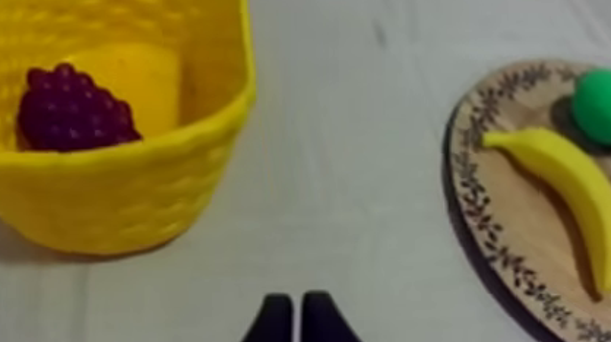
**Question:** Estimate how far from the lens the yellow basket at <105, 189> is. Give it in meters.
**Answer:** 0.271 m

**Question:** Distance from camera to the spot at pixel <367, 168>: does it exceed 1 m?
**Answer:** No

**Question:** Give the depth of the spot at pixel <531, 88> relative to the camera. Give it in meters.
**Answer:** 0.486 m

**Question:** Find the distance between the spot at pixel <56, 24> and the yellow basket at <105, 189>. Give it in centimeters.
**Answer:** 22.6 cm

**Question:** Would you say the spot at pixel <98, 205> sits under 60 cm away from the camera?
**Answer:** Yes

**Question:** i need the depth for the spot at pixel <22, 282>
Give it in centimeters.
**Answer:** 32.6 cm

